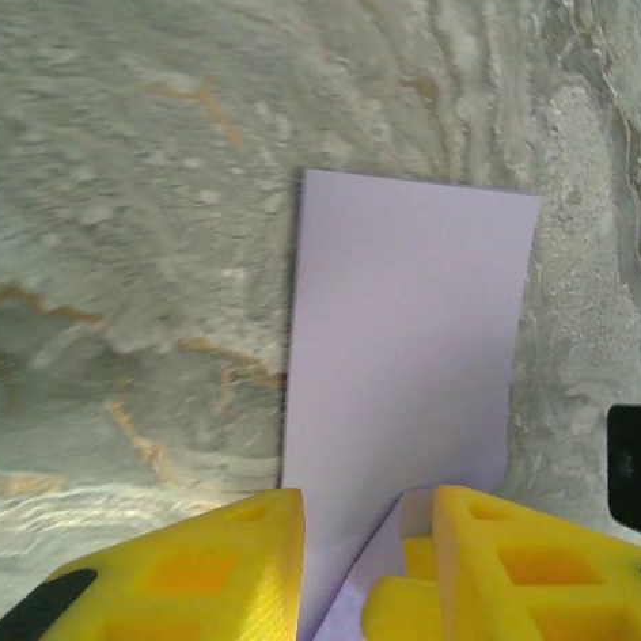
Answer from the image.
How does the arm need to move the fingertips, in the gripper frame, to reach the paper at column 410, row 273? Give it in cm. right by 1.3 centimeters, up by 1.5 centimeters and forward by 7.8 centimeters
